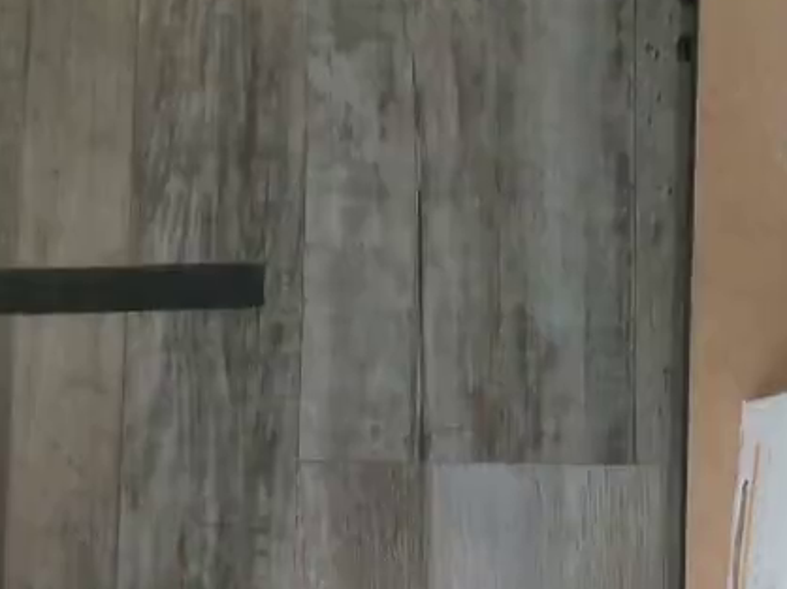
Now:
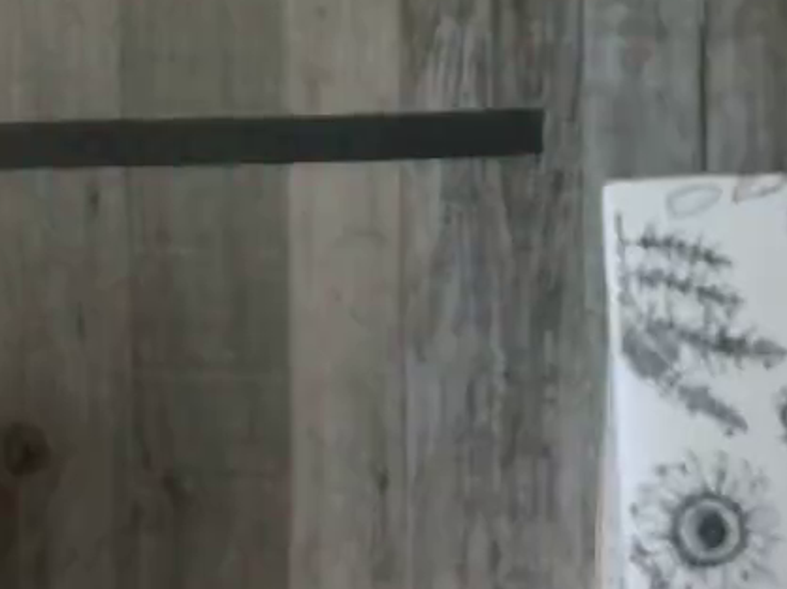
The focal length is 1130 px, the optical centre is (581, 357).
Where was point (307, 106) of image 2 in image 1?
[37, 258]
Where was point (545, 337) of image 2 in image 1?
[259, 488]
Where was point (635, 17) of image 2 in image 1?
[355, 179]
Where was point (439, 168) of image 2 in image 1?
[161, 319]
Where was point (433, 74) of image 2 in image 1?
[161, 229]
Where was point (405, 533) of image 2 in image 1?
out of view
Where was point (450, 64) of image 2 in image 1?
[177, 220]
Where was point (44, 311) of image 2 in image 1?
out of view
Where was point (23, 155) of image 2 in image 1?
out of view
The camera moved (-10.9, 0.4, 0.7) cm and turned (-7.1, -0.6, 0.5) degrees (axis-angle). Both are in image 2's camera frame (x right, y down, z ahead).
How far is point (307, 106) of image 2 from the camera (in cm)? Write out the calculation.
Match in image 1: (37, 258)
Lens distortion: small
Corrected for the turn = (37, 258) rotated by (7.1, 0.6, -0.5) degrees = (40, 120)
Shift in x = 40 - 307 = -267 px
Pixels from centre = 40 - 581 = -541 px
Depth = (focal length * move right - pixels from centre * move ahead) / shift = (1130 * (-10.9) - (-541) * 0.7) / (-267) = (-12317 - (-378.7)) / (-267) = -11938.3 / (-267) = 44.7 cm
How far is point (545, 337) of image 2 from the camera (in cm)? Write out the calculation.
Match in image 1: (259, 488)
Lens distortion: small
Corrected for the turn = (259, 488) rotated by (7.1, 0.6, -0.5) degrees = (274, 350)
Shift in x = 274 - 545 = -271 px
Pixels from centre = 274 - 581 = -307 px
Depth = (focal length * move right - pixels from centre * move ahead) / shift = (1130 * (-10.9) - (-307) * 0.7) / (-271) = (-12317 - (-214.9)) / (-271) = -12102.1 / (-271) = 44.7 cm
